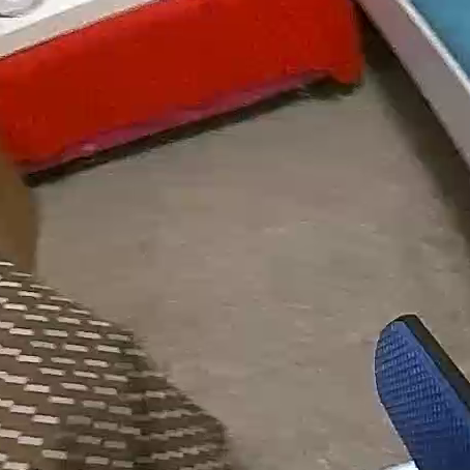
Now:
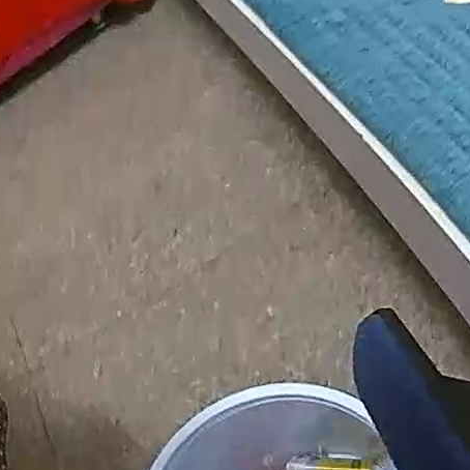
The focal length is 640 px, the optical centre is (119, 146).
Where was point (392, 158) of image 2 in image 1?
out of view
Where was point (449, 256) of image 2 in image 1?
out of view
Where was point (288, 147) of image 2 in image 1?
[459, 259]
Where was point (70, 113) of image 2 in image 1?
[261, 167]
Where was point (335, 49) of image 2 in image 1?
out of view
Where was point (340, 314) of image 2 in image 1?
out of view
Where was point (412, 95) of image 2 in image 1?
out of view
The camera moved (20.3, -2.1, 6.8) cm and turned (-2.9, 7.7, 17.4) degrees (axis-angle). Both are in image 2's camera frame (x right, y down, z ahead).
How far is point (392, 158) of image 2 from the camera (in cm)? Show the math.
Match in image 1: out of view, so can't triangulate
Depth by eye ≈ 42.9 cm
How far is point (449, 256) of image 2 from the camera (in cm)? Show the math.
Match in image 1: out of view, so can't triangulate
Depth by eye ≈ 40.3 cm
